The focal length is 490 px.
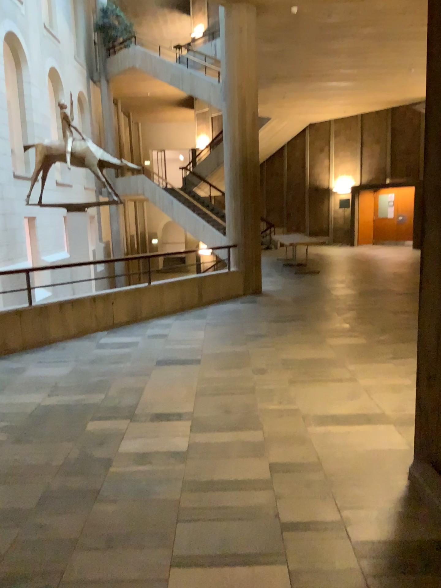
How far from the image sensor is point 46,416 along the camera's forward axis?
3707 millimetres

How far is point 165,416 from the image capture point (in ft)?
12.0

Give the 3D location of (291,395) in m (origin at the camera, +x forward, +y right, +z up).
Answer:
(3.98, 0.57, -0.84)

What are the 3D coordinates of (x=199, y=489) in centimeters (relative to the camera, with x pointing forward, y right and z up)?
(267, -12, -107)

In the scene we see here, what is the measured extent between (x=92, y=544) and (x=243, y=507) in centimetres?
75

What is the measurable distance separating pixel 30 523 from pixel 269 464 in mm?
1329

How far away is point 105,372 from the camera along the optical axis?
468cm

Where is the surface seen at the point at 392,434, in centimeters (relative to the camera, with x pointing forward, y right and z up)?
(324, 114, -94)

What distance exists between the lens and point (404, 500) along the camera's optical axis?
2.50m

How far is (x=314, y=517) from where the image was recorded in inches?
94.7

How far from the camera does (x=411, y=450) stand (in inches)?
116

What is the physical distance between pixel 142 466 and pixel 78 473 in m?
0.38

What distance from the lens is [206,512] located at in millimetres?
2463

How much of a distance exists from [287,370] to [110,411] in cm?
171

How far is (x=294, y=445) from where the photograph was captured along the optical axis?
313cm

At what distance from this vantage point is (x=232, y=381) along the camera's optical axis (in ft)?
14.3
